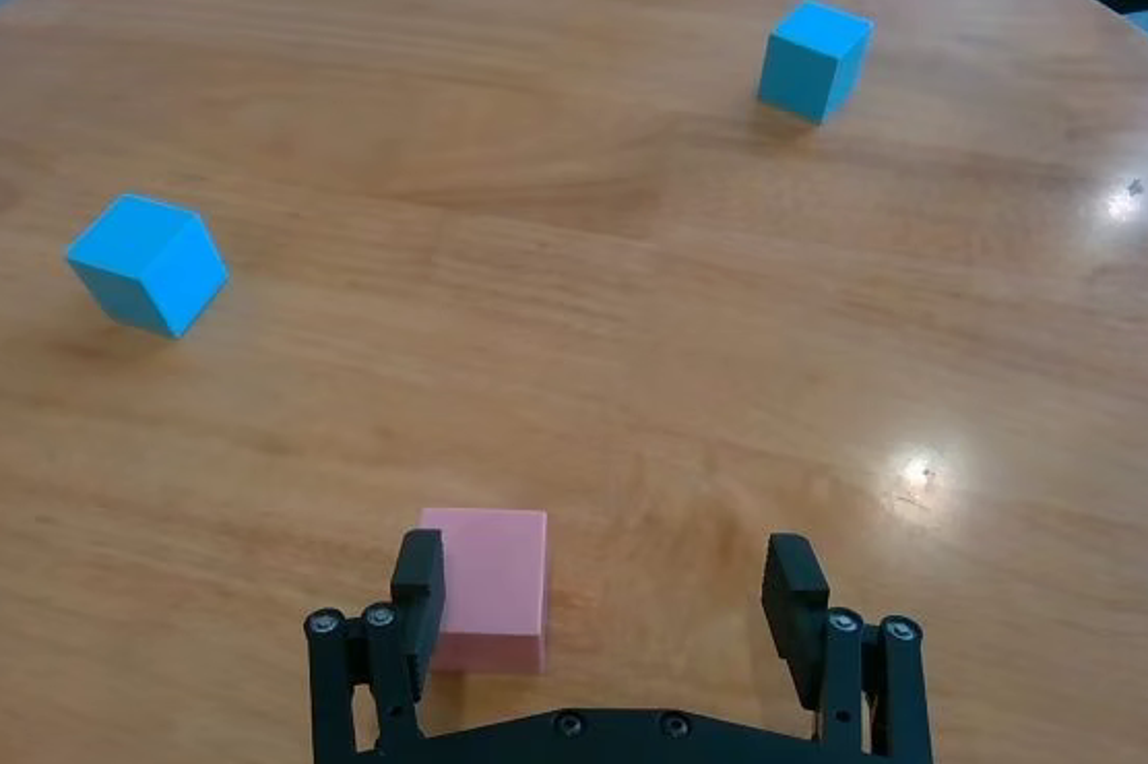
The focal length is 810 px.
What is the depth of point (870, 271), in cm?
27.8
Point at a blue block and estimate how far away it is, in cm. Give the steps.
Pixel: (147, 261)
Opposite edges: (102, 213), (200, 311)
Size in pixels = √((200 - 102)² + (311 - 213)²) = 139 px
True size ≈ 4.3 cm
Distance from the camera = focal length × true size / size in pixels = 810 × 4.3 / 139 = 25.1 cm
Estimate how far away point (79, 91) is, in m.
0.354
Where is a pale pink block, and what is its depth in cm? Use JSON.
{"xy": [492, 632], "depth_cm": 17.6}
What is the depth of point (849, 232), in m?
0.289
